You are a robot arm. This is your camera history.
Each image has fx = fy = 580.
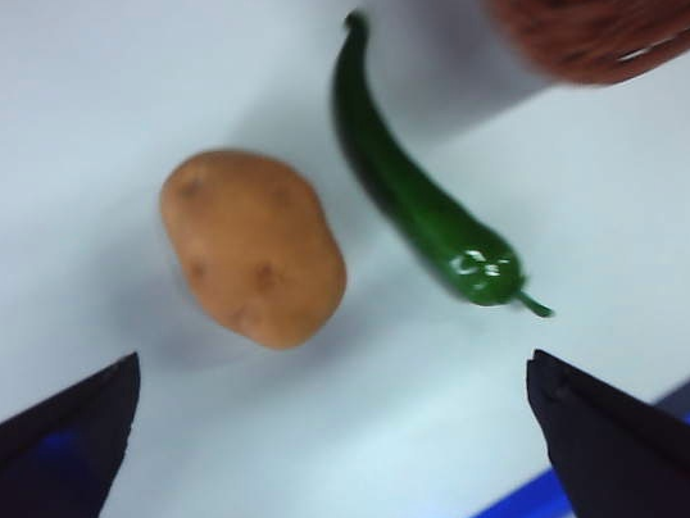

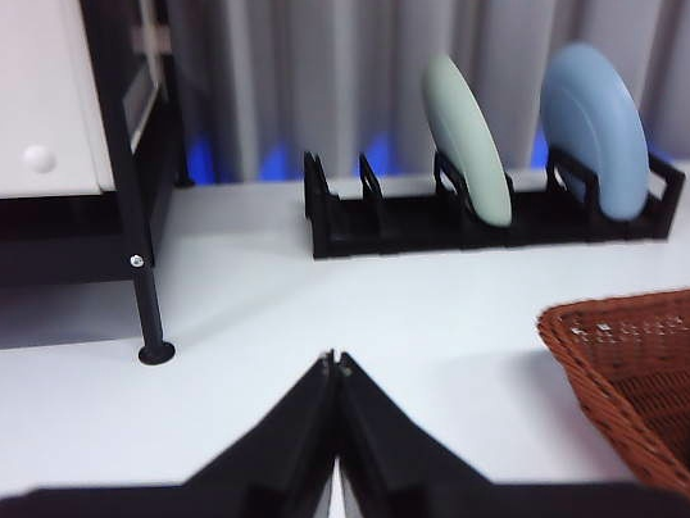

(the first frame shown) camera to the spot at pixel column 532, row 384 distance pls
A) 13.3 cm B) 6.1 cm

A

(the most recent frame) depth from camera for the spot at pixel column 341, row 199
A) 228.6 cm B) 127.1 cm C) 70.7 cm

C

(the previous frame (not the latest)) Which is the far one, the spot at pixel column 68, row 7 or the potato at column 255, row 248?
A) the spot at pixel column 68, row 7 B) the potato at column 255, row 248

A

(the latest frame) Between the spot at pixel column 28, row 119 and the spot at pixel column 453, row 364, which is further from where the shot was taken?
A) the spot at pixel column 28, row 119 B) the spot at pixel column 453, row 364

B

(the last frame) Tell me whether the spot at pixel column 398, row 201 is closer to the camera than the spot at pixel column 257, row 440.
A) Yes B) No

B

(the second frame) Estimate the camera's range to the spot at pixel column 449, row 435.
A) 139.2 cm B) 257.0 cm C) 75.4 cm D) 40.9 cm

D

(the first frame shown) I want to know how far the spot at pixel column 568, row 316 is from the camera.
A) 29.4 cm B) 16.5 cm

A

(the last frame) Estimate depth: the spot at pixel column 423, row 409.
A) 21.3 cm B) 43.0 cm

B

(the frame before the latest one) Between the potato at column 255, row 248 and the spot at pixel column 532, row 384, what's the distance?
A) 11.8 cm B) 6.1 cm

A

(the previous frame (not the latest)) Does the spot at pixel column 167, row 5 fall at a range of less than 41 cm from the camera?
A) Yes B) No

A

